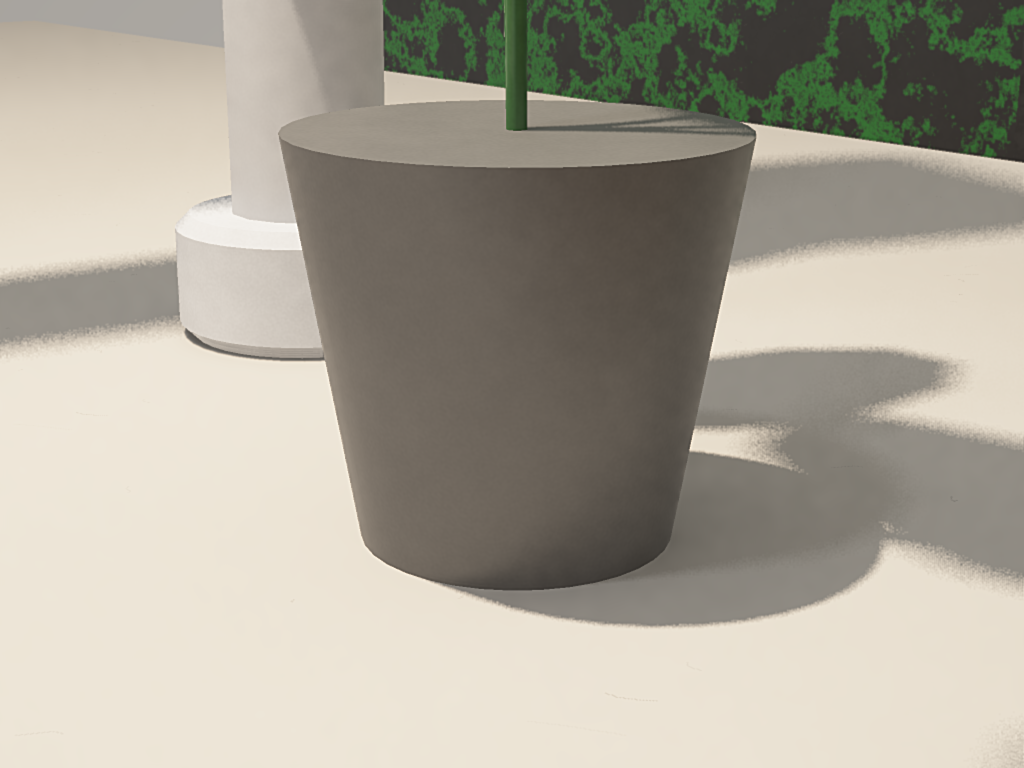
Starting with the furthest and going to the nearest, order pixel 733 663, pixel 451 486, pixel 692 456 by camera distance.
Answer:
1. pixel 692 456
2. pixel 451 486
3. pixel 733 663

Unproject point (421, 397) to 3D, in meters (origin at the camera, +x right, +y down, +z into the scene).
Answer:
(-0.016, 0.002, 0.289)

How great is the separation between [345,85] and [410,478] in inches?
7.03

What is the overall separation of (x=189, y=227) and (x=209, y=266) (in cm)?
1.6

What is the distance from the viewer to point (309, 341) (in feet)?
1.463

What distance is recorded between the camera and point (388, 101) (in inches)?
39.04

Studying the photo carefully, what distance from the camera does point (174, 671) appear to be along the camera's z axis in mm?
271

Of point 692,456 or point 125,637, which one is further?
point 692,456

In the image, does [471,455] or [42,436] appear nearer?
[471,455]

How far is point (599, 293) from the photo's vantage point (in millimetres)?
279

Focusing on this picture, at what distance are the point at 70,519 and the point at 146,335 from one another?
0.145 metres

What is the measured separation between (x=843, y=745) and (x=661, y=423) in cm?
7.4

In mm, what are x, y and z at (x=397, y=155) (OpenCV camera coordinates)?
(-19, -39, 278)

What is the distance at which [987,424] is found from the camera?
0.397 m

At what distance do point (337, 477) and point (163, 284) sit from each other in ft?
0.645

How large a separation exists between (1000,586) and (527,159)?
119 millimetres

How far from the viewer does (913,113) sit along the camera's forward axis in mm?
3484

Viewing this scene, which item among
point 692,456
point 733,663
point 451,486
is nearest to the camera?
point 733,663

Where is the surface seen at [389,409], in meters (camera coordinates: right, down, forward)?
(-0.022, 0.005, 0.295)

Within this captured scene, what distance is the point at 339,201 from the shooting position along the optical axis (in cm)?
28.3

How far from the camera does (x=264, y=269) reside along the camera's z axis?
17.35 inches

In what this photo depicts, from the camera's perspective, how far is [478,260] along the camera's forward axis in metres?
0.274
